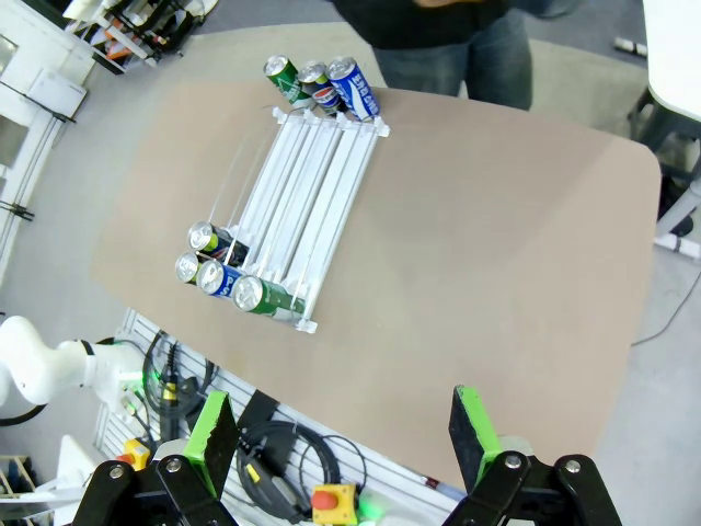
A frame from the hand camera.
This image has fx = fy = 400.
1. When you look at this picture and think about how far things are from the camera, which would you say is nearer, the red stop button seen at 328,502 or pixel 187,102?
The red stop button seen at 328,502.
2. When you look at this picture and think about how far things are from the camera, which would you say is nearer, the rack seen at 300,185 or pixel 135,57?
The rack seen at 300,185.
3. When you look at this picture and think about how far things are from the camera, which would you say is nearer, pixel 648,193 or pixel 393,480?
Pixel 648,193.
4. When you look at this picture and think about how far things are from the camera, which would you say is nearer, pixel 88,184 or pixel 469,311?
Pixel 469,311.
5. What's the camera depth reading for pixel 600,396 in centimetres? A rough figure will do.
46 centimetres.
